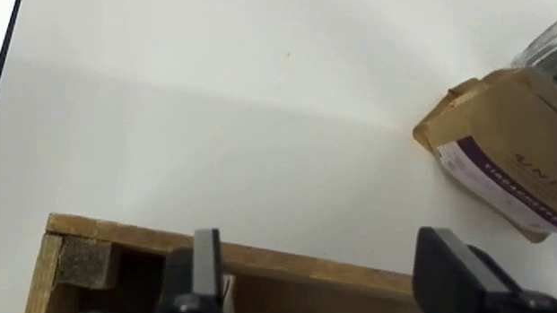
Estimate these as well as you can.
Q: Let me check the distance from point 22,117 to the wooden crate near 290,263.
A: 236mm
